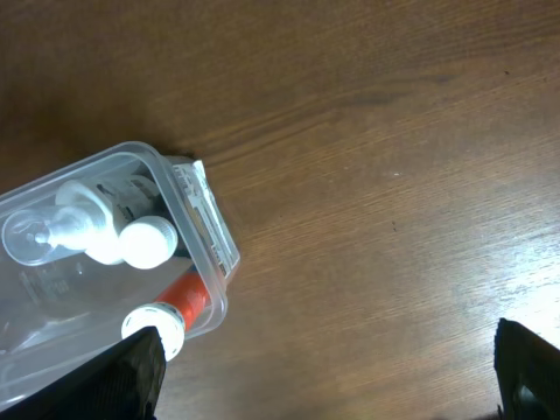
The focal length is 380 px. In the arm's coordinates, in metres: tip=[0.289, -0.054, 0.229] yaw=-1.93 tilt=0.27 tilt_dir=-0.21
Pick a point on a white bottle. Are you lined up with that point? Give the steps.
White bottle: pixel (64, 229)
Going straight down, the gripper lands at: (327, 205)
Gap right in the image ≈ -0.153 m
Gap up in the image ≈ 0.003 m
Image right, in the arm's axes = (cos(yaw), sin(yaw)) = (cos(-1.93), sin(-1.93)) = (-0.352, -0.936)
Image up, in the arm's axes = (-sin(yaw), cos(yaw)) = (0.936, -0.352)
Move = gap right × image right + gap up × image up = -0.153 × (-0.352, -0.936) + 0.003 × (0.936, -0.352) = (0.057, 0.142) m
Goal = tip + move = (0.289, -0.054) + (0.057, 0.142) = (0.346, 0.088) m
Distance to move = √(0.057² + 0.142²) = 0.153 m
Lined up (within 0.02 m)? 0.153 ≥ 0.02, so no
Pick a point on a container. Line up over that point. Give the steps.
Container: pixel (33, 316)
Going straight down, the gripper lands at: (327, 205)
Gap right in the image ≈ -0.287 m
Gap up in the image ≈ -0.114 m
Image right, in the arm's axes = (cos(yaw), sin(yaw)) = (cos(-1.93), sin(-1.93)) = (-0.352, -0.936)
Image up, in the arm's axes = (-sin(yaw), cos(yaw)) = (0.936, -0.352)
Move = gap right × image right + gap up × image up = -0.287 × (-0.352, -0.936) + (-0.114) × (0.936, -0.352) = (-0.006, 0.309) m
Goal = tip + move = (0.289, -0.054) + (-0.006, 0.309) = (0.283, 0.255) m
Distance to move = √((-0.006)² + 0.309²) = 0.309 m
Lined up already (within 0.02 m)? 0.309 ≥ 0.02, so no
